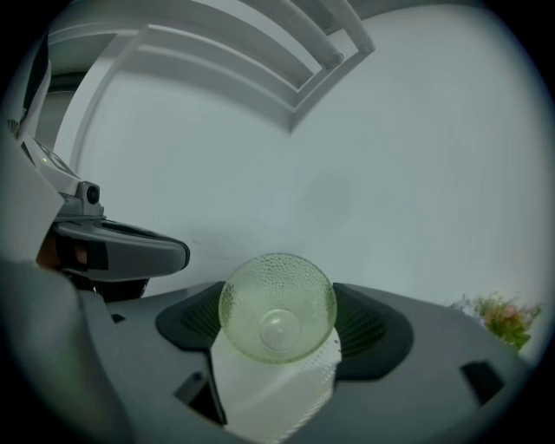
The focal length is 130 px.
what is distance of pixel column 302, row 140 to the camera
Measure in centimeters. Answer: 61.8
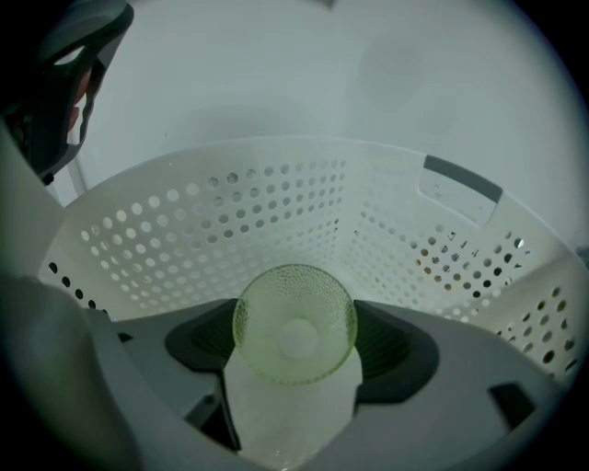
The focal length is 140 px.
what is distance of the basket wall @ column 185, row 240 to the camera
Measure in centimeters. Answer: 10.8
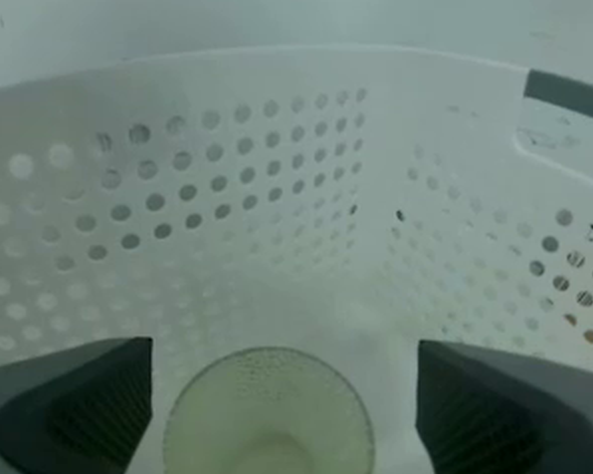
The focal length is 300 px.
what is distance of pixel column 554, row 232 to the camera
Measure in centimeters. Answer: 13.3
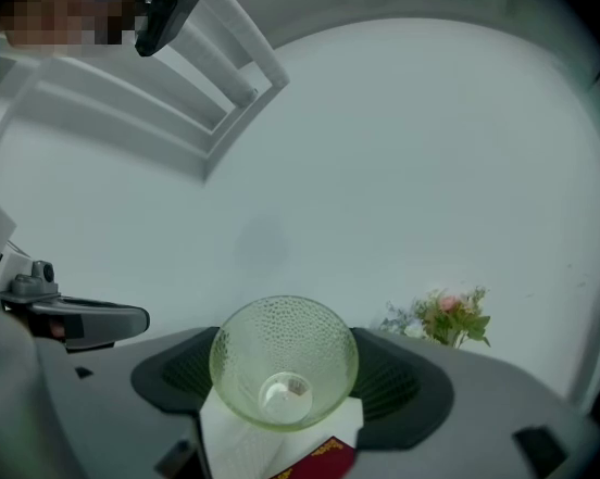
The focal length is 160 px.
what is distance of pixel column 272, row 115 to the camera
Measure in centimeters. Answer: 65.8
